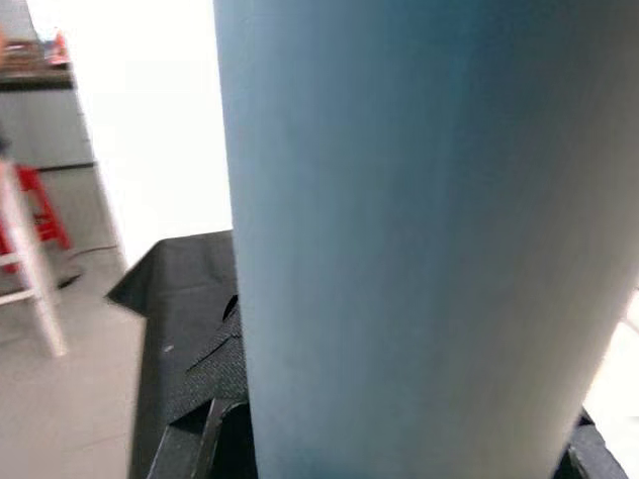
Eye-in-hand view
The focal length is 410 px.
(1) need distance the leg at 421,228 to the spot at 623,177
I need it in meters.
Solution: 0.021 m.
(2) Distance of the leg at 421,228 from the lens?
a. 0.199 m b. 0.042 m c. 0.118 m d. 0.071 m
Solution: b.
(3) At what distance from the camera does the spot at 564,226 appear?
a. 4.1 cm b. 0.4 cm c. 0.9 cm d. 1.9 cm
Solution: a.
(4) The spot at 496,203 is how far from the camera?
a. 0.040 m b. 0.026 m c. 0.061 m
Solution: a.
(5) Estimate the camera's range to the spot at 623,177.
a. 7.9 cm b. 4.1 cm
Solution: b.
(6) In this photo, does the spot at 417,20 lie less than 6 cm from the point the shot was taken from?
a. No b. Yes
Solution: b.
